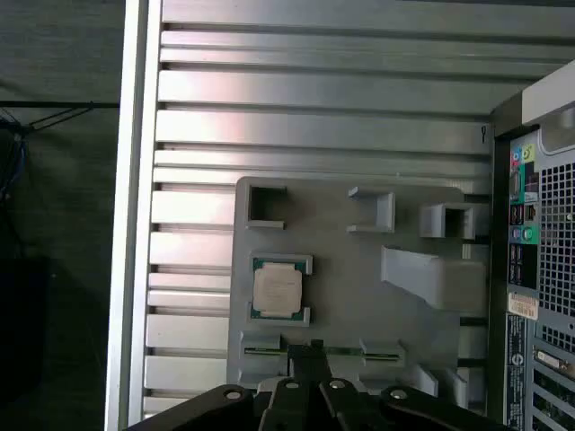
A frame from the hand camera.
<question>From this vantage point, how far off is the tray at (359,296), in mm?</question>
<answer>Approximately 335 mm.</answer>
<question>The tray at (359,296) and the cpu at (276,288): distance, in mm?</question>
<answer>80 mm</answer>
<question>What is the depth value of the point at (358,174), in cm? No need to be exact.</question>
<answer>I'd estimate 35 cm.</answer>
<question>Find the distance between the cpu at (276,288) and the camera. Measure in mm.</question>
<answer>Its depth is about 320 mm.</answer>
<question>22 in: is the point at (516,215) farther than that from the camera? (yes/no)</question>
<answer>no</answer>
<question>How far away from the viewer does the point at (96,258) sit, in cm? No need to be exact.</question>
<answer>118 cm from the camera.</answer>
